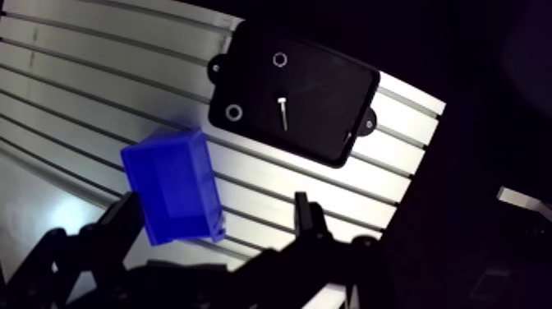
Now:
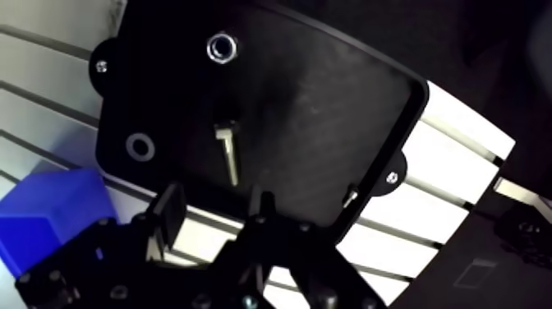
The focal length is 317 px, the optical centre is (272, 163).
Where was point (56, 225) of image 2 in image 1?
[190, 144]
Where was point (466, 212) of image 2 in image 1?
[424, 151]
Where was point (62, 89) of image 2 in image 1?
[185, 81]
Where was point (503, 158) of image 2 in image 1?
[440, 114]
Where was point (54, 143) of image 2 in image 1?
[173, 114]
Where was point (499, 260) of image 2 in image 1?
[511, 269]
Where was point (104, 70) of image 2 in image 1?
[217, 70]
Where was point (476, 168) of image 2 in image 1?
[425, 122]
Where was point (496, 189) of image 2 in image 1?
[499, 197]
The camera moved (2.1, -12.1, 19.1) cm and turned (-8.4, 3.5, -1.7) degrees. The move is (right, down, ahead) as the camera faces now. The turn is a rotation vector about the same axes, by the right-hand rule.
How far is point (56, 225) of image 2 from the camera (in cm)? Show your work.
Match in image 1: (190, 144)
Lens distortion: too large to triangulate
Depth by eye ≈ 16.8 cm
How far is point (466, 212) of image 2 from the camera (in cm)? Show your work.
Match in image 1: (424, 151)
Lens distortion: too large to triangulate
Depth by eye ≈ 24.8 cm
